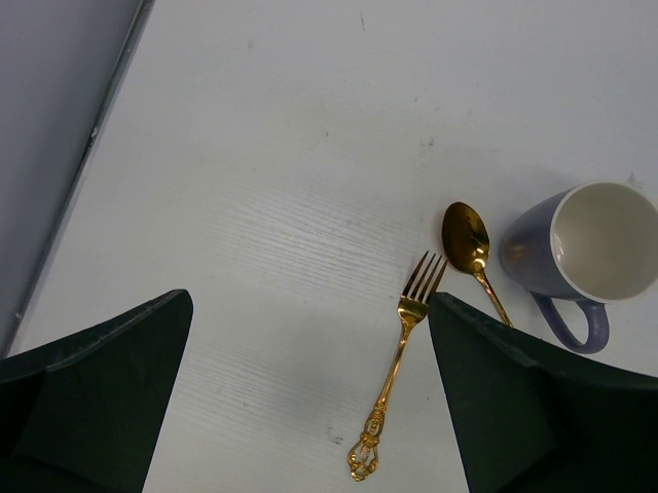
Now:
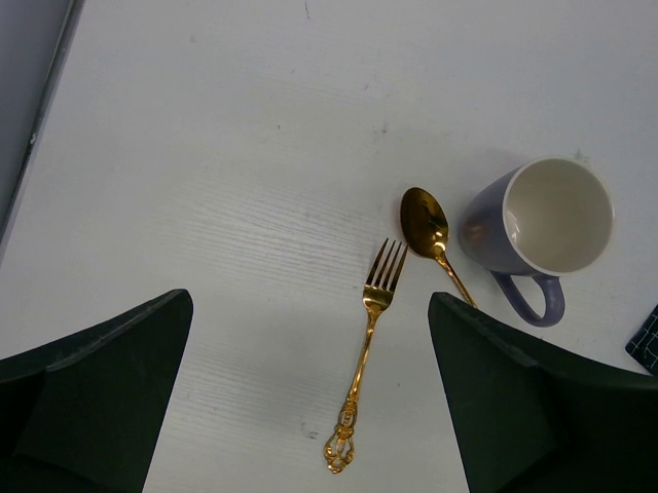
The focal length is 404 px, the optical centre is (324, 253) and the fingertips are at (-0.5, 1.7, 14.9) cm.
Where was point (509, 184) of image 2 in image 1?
[559, 205]
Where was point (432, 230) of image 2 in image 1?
[473, 246]
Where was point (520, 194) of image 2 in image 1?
[569, 216]
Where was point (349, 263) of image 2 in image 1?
[386, 273]
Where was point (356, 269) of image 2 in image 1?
[393, 279]
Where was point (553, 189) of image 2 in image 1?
[605, 214]
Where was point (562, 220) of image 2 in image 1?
[612, 246]
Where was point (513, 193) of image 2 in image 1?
[562, 215]
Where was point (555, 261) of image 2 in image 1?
[602, 287]
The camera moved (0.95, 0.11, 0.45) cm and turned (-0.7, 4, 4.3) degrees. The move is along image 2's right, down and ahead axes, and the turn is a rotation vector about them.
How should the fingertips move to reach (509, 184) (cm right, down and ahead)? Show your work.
Match in image 1: (559, 205)
Lens distortion: small, but there's too little parallax to triangulate reliably
Estimated depth: about 26.5 cm
Right of the camera = (x - centre x) * depth / focal length = (509 - 324) * 26.5 / 404 = 12.1 cm
Down from the camera = (y - centre y) * depth / focal length = (184 - 253) * 26.5 / 404 = -4.5 cm
Offset = (right, down, depth) - fingertips = (12.1, -4.5, 26.5) - (-0.5, 1.7, 14.9) = (12.6, -6.2, 11.6) cm
Would the fingertips close on that exact spot? no
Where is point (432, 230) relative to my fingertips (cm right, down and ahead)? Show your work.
Match in image 1: (473, 246)
Lens distortion: small
Without the rotation = (473, 246) rotated by (0.7, -4, -4.3) degrees = (441, 231)
Parallax in x = 441 - 432 = 9 px, too small to triangulate
Estimated depth: about 34.0 cm
Right of the camera = (x - centre x) * depth / focal length = (432 - 324) * 34.0 / 404 = 9.1 cm
Down from the camera = (y - centre y) * depth / focal length = (230 - 253) * 34.0 / 404 = -1.9 cm
Offset = (right, down, depth) - fingertips = (9.1, -1.9, 34.0) - (-0.5, 1.7, 14.9) = (9.6, -3.6, 19.1) cm
Would the fingertips close on that exact spot? no
